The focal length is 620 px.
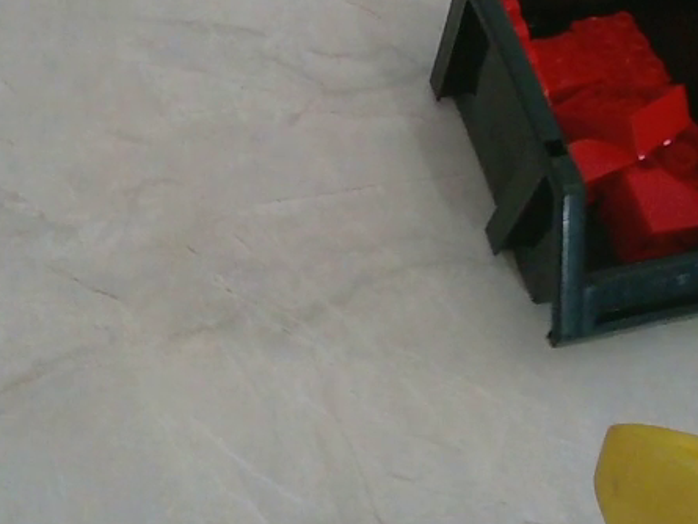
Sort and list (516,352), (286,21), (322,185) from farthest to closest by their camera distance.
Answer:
(286,21), (322,185), (516,352)

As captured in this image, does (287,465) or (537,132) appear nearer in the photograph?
(537,132)

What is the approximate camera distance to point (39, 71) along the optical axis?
1.054 feet

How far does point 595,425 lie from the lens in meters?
0.263

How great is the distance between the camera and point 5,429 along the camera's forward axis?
0.244 m

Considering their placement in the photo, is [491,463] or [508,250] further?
[508,250]

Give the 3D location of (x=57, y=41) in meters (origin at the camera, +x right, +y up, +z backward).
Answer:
(-0.167, 0.126, -0.331)

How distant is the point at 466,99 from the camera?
30.5 cm

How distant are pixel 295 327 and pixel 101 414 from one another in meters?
0.089

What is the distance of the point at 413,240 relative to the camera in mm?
292

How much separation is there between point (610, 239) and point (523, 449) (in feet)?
0.341

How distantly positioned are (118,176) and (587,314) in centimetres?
22.0

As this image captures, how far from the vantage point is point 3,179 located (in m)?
0.292

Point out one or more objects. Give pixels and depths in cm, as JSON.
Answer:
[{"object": "black bin", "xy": [568, 256], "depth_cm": 22.8}]

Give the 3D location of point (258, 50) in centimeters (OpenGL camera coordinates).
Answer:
(-5.1, 11.8, -33.5)

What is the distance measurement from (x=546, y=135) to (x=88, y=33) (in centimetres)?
26.0

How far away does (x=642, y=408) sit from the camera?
26.7 centimetres

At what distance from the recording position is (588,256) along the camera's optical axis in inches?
11.37
